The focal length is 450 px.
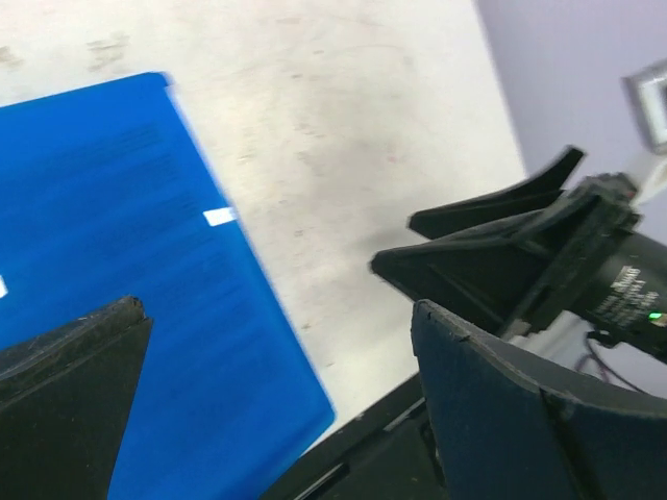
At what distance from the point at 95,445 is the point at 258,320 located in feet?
0.849

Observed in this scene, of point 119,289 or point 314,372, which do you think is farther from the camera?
point 314,372

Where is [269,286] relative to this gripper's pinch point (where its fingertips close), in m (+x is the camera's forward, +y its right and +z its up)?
(0.226, -0.035, -0.012)

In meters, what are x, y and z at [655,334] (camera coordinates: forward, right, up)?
(0.248, 0.166, -0.044)

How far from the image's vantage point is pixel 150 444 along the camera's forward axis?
30.0cm

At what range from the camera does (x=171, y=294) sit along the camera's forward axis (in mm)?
322

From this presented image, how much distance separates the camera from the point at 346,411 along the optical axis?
409 mm

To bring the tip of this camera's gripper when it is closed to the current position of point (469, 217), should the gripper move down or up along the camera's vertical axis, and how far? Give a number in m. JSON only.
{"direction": "up", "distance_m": 0.042}

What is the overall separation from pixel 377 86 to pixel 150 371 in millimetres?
365

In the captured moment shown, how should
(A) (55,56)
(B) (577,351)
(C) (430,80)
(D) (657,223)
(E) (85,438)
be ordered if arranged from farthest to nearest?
1. (B) (577,351)
2. (D) (657,223)
3. (C) (430,80)
4. (A) (55,56)
5. (E) (85,438)

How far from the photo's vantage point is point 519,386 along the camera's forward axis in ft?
0.266

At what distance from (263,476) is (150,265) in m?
0.187

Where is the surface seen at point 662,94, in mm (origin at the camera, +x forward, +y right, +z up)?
(224, 152, 72)

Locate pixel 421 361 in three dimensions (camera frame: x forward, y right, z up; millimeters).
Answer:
(142, 27, -35)

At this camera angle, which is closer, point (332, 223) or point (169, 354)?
point (169, 354)

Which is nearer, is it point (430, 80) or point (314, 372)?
point (314, 372)

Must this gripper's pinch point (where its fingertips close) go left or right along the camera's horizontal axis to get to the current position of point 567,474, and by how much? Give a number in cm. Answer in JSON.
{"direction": "right", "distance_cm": 5.2}

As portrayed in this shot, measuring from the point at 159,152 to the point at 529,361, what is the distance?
0.306 meters

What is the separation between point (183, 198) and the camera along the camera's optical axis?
13.29 inches

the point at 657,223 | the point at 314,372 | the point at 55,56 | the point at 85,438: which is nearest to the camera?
the point at 85,438

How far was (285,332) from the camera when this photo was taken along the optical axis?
37.8cm

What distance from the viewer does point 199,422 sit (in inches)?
12.73

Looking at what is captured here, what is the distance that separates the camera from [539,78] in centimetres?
65.4

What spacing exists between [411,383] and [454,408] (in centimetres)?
37.0

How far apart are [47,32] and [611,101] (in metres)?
0.632

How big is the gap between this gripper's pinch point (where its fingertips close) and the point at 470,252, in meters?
0.131

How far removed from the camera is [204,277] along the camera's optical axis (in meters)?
0.340
